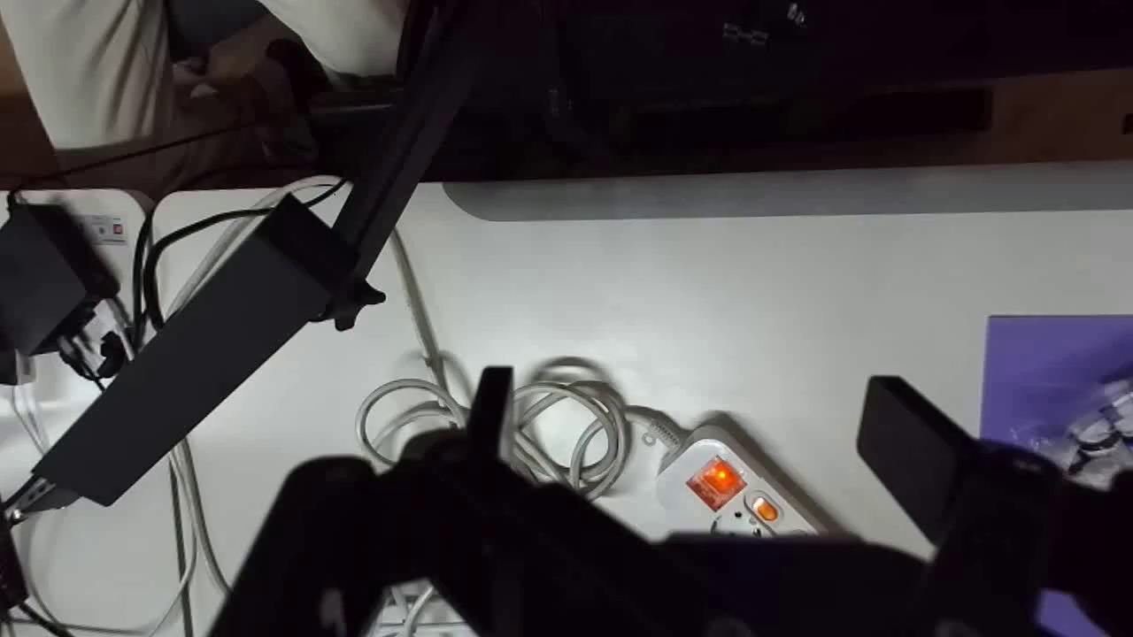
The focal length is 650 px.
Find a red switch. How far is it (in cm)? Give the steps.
Location: (716, 481)
Endpoints: (700, 499), (734, 467)
Apparent size = sqrt((734 - 700)^2 + (499 - 467)^2) = 47 px
Real size ≈ 3.8 cm
Depth = focal length * real size / apparent size = 650 * 3.8 / 47 = 52.6 cm
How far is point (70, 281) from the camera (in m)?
0.634
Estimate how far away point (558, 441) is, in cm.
57.7
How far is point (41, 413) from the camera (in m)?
0.702
